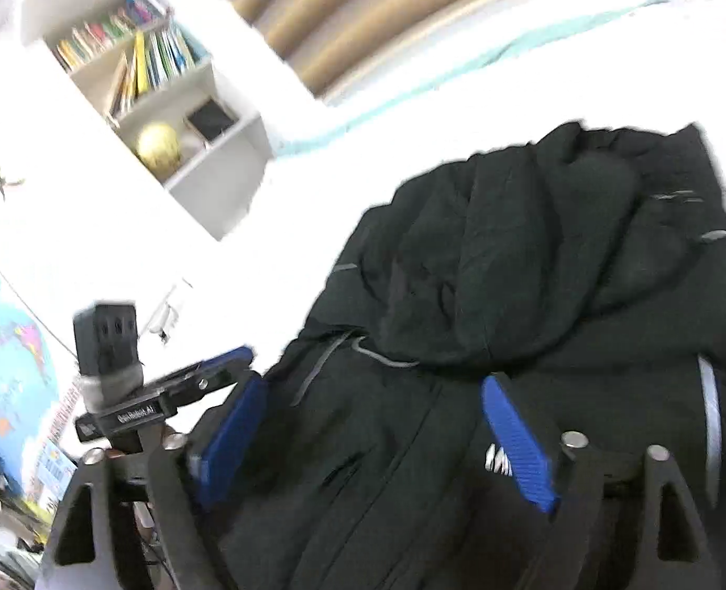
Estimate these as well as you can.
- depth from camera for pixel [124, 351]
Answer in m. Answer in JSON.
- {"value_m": 0.222}
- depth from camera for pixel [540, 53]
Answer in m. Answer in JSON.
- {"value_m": 0.494}
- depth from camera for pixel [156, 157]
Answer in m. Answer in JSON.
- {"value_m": 0.920}
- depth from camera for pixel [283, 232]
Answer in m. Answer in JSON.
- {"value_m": 0.808}
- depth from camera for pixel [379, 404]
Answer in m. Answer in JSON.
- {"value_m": 0.252}
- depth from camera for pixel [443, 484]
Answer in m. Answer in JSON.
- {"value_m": 0.171}
